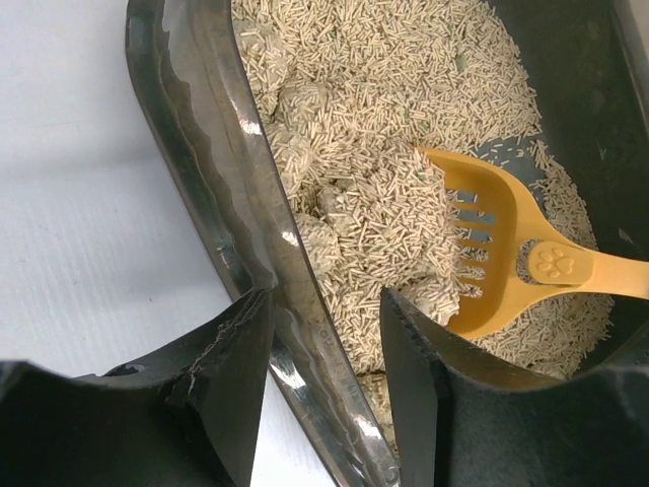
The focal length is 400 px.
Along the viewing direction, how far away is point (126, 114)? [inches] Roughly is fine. Somewhere near 8 inches.
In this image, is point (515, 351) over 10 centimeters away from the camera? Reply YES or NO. YES
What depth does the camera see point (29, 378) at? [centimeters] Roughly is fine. Looks like 4 centimeters.
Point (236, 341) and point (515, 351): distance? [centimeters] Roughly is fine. I get 23 centimeters.
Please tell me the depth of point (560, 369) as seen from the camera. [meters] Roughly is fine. 0.28 meters or so.
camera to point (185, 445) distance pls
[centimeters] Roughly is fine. Around 6 centimeters.
